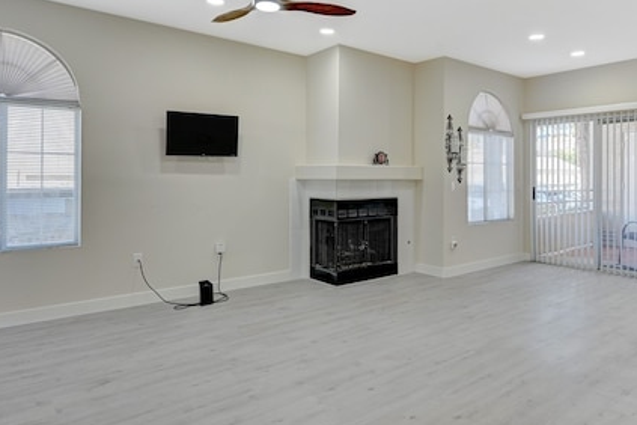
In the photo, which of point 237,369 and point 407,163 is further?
point 407,163

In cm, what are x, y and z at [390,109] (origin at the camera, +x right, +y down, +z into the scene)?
(94, -134, 608)

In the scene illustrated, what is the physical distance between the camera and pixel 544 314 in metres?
4.31

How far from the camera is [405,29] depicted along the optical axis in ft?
15.7

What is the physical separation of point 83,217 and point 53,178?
1.40ft

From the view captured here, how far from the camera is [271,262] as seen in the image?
5789 mm

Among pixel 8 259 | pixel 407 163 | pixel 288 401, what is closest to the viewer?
pixel 288 401

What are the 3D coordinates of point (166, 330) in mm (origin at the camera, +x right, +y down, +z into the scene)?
(-1217, 944, 4107)

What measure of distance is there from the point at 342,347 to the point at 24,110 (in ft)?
11.0

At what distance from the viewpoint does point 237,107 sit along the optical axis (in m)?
5.41

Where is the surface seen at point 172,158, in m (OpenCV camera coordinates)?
(-1.48, -0.56, 5.03)

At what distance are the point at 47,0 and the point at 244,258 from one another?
3110 millimetres

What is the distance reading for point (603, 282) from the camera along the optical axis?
551cm

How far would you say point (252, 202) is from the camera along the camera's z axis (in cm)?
559

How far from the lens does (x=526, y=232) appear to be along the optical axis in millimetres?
6991

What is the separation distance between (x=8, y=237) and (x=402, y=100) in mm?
4507

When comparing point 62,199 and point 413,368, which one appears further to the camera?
point 62,199

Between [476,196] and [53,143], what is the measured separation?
4927mm

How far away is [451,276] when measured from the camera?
5.98 meters

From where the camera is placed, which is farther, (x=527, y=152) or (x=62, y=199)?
(x=527, y=152)

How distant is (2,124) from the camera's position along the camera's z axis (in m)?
4.21

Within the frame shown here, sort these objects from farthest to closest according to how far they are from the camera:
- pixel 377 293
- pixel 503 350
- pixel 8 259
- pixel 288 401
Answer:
pixel 377 293 > pixel 8 259 > pixel 503 350 > pixel 288 401

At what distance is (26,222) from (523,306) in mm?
4549
